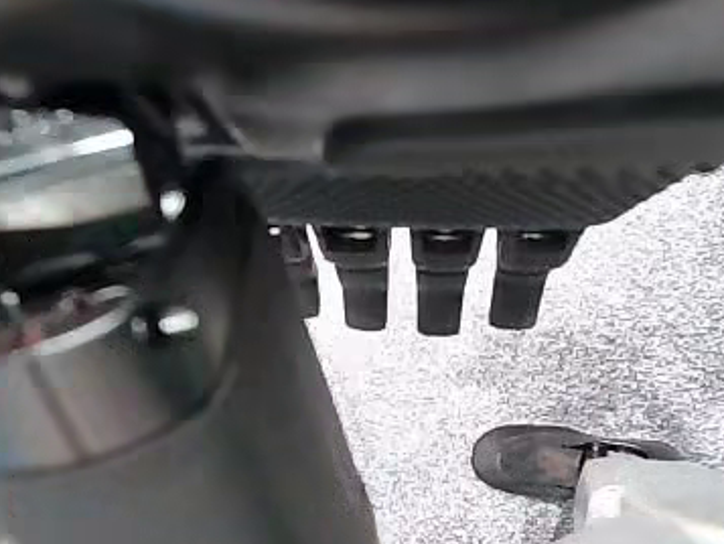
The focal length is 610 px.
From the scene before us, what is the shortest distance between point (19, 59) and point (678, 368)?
0.62 meters

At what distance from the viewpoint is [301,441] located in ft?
0.26

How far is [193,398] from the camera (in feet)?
0.20

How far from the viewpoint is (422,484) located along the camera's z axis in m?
0.65

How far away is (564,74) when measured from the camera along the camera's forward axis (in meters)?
0.06

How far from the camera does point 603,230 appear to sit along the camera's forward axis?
632mm

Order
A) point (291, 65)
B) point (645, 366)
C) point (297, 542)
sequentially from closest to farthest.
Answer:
point (291, 65) < point (297, 542) < point (645, 366)

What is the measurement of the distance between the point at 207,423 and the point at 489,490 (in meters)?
0.61

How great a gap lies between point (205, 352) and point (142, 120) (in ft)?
0.07

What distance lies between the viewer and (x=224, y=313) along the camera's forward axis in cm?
6.5

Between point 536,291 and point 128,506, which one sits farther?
point 536,291

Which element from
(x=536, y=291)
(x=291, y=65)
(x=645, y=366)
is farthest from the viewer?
(x=645, y=366)

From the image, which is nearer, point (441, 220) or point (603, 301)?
point (441, 220)

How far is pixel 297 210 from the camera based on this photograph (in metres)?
0.08

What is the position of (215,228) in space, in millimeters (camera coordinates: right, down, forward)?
(-15, -4, 67)

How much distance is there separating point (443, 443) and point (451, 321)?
528 millimetres

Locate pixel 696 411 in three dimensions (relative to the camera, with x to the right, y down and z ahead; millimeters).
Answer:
(321, 132, 556)

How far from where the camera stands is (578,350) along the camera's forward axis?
24.08 inches

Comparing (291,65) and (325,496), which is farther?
(325,496)

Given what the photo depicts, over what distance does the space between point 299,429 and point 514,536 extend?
596mm

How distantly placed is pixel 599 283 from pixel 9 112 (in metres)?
0.62

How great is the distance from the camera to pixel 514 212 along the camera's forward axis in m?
0.09

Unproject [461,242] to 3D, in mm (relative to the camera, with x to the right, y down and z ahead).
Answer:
(20, -6, 124)
